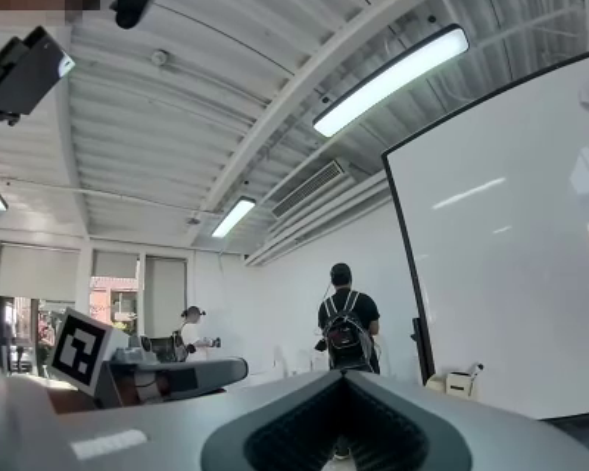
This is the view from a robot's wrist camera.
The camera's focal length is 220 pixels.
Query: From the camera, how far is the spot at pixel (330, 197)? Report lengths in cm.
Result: Around 272.3cm.
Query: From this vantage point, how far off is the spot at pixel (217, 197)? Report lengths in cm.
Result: Around 272.3cm.
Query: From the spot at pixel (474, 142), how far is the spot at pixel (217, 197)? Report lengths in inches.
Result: Around 105.1in.
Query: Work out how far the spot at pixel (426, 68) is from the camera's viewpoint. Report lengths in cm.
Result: Around 104.0cm.
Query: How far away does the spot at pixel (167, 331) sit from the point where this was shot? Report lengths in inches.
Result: Around 141.3in.
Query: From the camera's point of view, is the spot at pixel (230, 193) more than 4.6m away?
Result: No.
